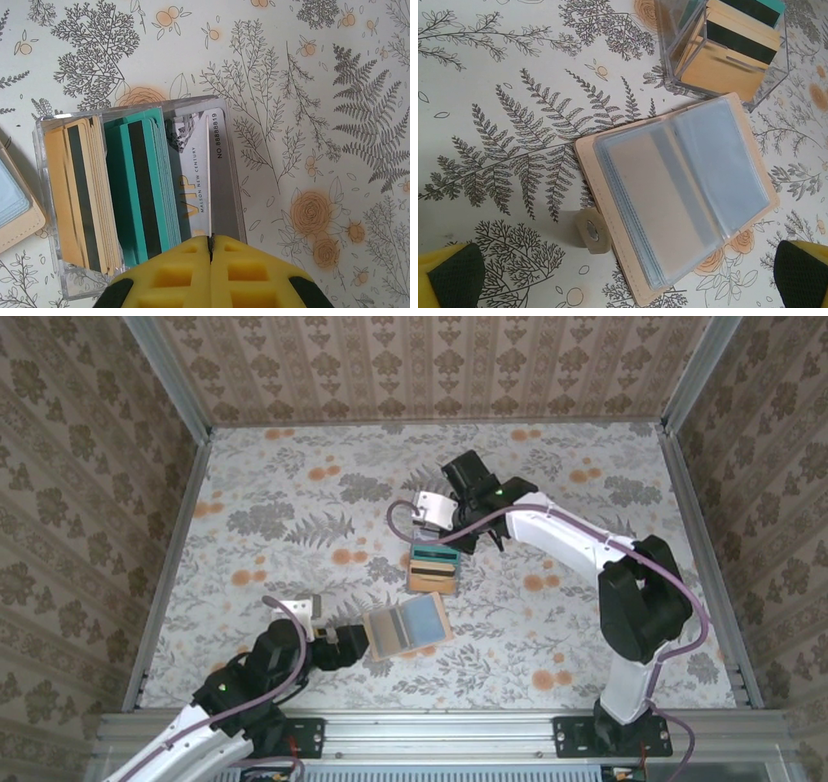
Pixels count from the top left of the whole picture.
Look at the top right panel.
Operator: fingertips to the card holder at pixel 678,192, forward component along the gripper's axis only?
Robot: The card holder at pixel 678,192 lies ahead of the gripper tips, along the gripper axis, by 9.9 cm.
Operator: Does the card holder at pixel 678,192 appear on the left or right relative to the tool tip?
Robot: With the gripper as reference, the card holder at pixel 678,192 sits to the right.
